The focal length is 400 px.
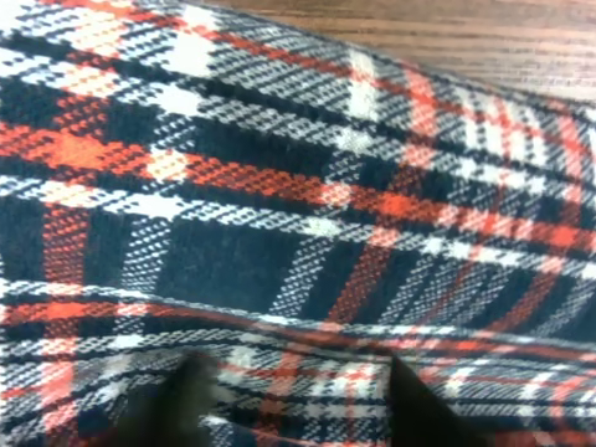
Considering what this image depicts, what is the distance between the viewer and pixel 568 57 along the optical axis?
0.108m

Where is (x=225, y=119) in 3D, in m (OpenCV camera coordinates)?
(-0.012, -0.016, 0.064)

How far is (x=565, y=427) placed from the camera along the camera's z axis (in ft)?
0.417

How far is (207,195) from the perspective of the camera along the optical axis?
2.56 inches

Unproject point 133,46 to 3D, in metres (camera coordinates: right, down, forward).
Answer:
(-0.025, -0.027, 0.061)

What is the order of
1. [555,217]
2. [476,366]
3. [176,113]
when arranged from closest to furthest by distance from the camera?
[176,113] < [555,217] < [476,366]

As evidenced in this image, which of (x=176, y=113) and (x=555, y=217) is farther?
(x=555, y=217)

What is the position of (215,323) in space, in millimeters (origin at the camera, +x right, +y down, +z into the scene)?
(-17, 21, 83)

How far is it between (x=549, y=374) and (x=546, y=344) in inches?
0.82

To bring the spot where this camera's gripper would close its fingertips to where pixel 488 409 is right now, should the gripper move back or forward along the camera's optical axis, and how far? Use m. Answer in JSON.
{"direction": "forward", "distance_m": 0.024}

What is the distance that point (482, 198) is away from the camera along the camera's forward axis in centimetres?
8.0

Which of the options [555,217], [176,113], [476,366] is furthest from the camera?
[476,366]

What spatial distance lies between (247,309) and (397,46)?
71 mm

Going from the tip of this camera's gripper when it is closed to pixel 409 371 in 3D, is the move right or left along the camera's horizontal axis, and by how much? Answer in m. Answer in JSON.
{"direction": "right", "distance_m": 0.023}

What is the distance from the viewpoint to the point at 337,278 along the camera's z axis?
7.6 cm

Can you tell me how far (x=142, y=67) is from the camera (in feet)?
0.199

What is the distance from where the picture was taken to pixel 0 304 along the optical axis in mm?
67

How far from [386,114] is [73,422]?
8.7 centimetres

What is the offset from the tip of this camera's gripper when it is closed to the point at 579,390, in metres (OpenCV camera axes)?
(0.089, 0.018, 0.029)

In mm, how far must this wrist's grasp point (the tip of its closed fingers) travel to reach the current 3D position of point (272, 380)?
8

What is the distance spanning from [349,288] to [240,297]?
2.1cm

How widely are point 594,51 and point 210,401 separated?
136 millimetres

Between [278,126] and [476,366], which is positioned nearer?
[278,126]

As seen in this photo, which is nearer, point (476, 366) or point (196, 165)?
point (196, 165)

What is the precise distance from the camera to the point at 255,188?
67mm

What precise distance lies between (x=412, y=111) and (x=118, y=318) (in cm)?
6.8

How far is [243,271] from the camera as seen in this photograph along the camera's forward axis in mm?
71
